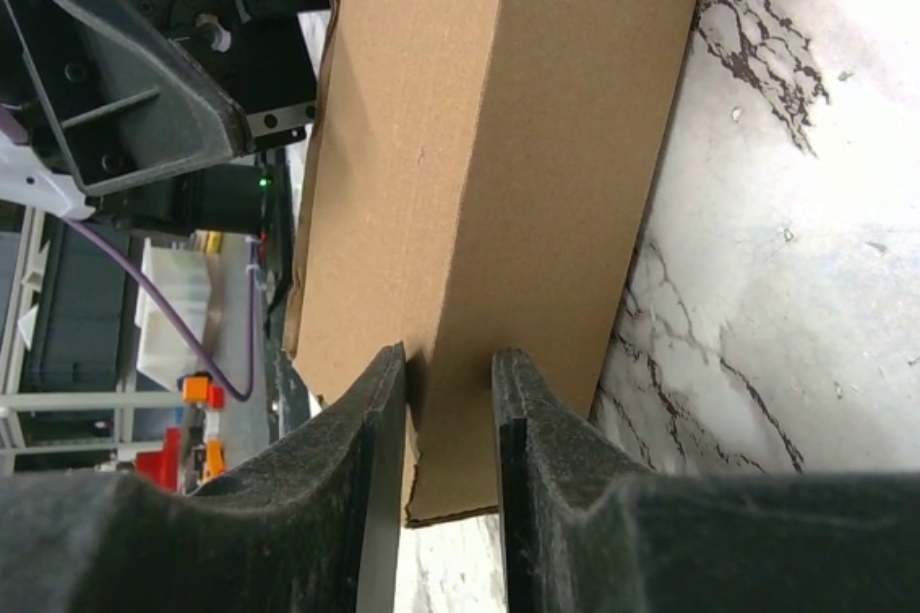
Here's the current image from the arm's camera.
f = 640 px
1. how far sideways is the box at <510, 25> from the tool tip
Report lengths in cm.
right 1.3
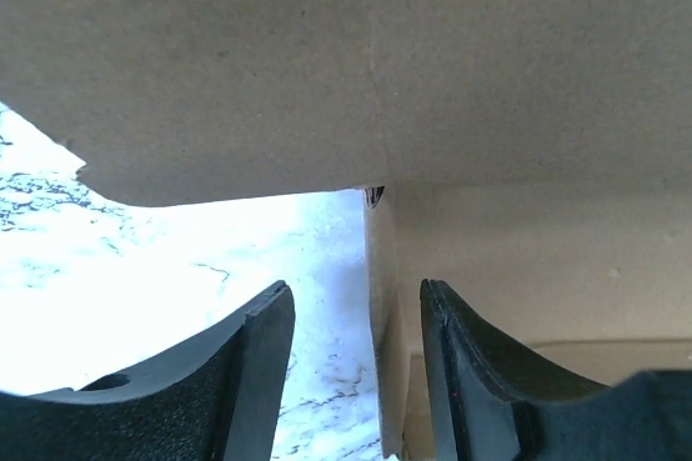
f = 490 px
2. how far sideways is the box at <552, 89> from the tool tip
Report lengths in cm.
right 3.2
